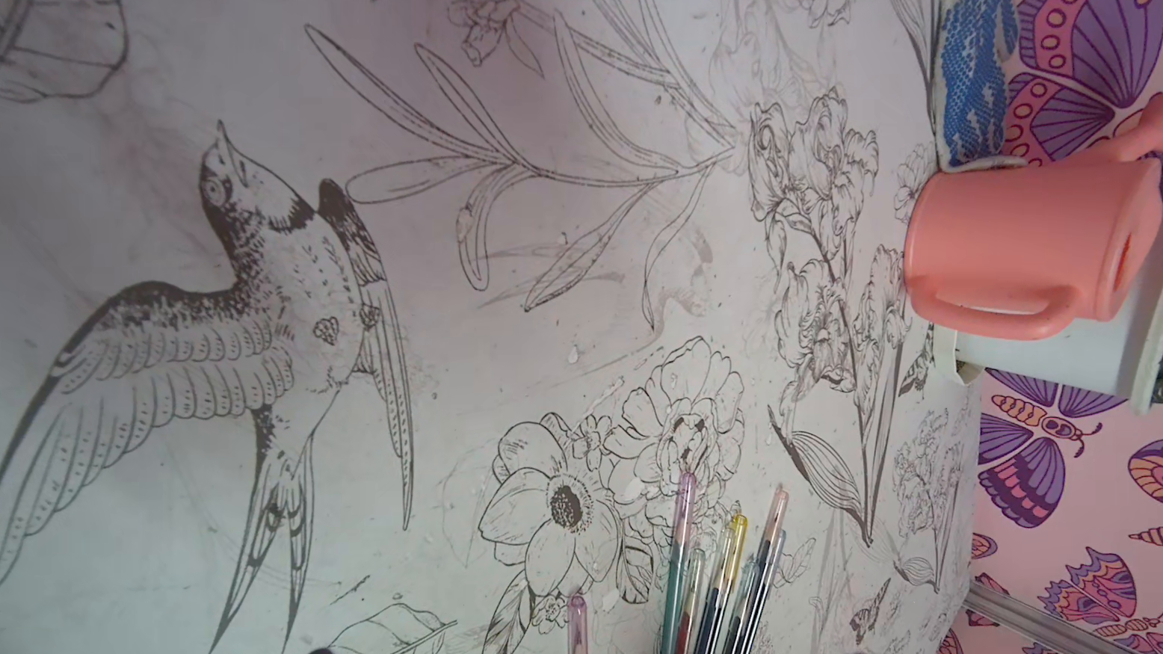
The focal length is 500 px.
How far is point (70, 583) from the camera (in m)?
0.128
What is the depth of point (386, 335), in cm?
16.2
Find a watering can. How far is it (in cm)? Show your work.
Pixel: (1028, 244)
Opposite edges: (1045, 165), (1100, 320)
Apparent span = √((1100 - 1045)² + (320 - 165)²) = 164 px
Physical span ≈ 10.3 cm
Depth = focal length · physical span / apparent span = 500 · 10.3 / 164 = 31.4 cm
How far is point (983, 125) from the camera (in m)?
0.410
